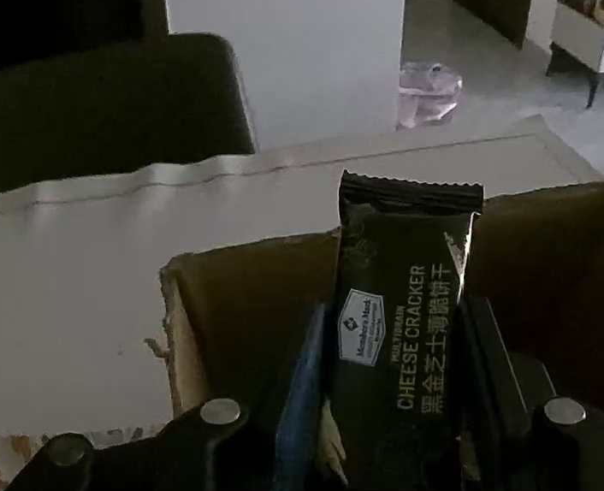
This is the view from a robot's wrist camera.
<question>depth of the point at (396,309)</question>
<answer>125 millimeters</answer>
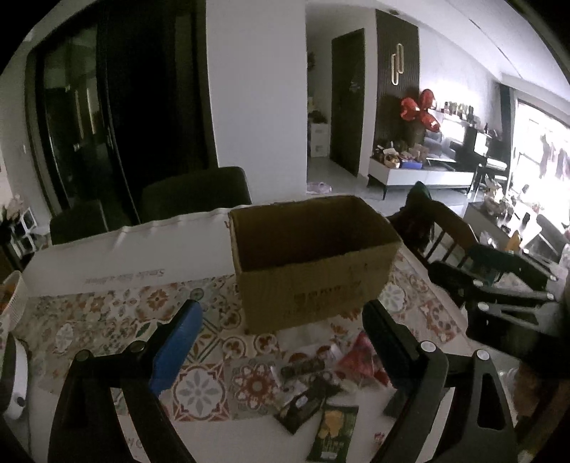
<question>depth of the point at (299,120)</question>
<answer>1248 millimeters</answer>
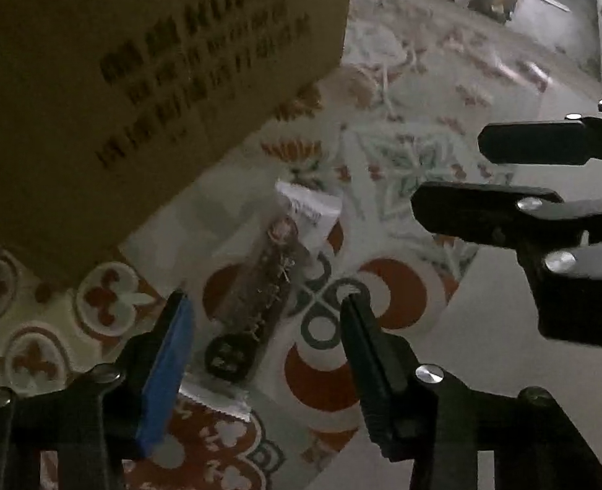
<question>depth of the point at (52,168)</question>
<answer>111 millimeters</answer>
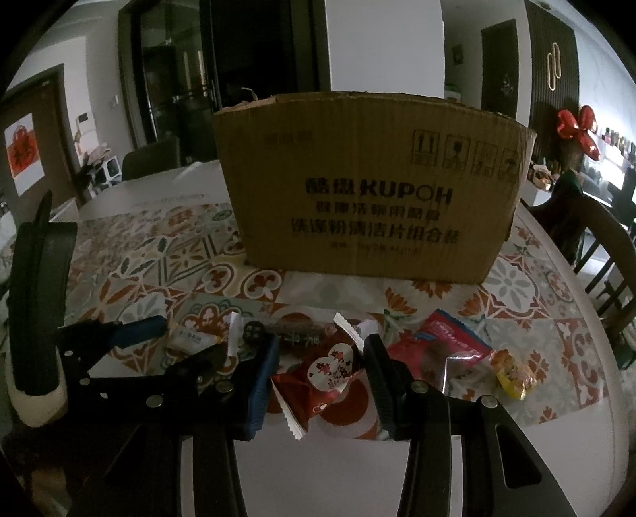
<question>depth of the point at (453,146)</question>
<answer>122 millimeters</answer>
